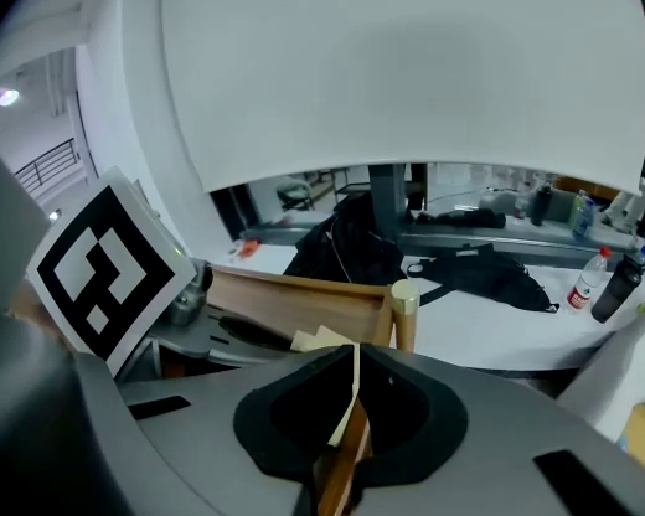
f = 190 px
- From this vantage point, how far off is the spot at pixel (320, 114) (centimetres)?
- around 43.4 cm
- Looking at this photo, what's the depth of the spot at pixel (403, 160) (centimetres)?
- around 41.1 cm
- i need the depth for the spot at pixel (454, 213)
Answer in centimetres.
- around 70.2 cm
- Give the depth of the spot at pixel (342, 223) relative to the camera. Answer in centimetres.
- around 63.7 cm
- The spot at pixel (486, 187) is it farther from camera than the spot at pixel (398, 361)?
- yes
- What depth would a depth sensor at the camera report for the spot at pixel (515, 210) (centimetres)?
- around 61.8 cm
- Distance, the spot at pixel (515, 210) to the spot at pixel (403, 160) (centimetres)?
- around 77.3 cm
